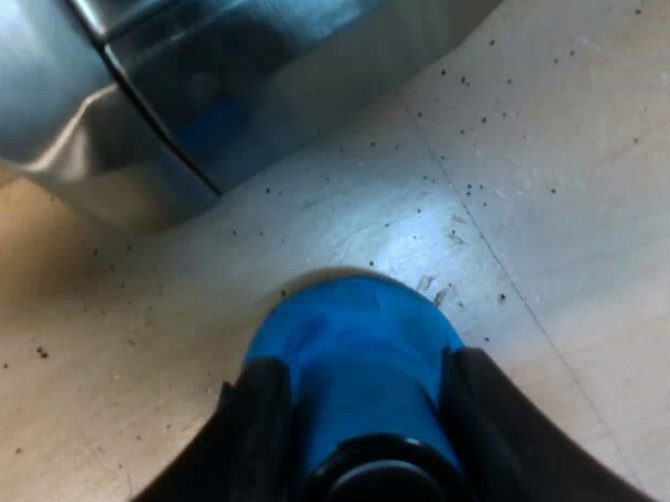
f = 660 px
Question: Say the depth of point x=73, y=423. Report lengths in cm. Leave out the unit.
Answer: 14.5

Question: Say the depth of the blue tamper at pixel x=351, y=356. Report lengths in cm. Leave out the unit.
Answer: 11.9

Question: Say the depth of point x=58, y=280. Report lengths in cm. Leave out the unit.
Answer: 14.2

